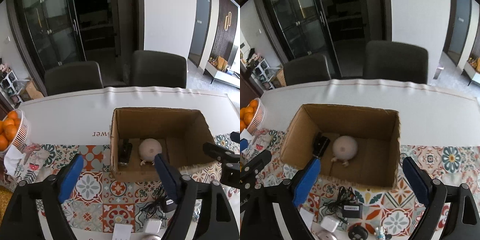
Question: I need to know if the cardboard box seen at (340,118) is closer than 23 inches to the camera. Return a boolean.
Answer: True

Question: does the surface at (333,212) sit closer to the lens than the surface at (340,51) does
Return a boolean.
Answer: True

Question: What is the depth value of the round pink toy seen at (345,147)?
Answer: Around 11.8 inches

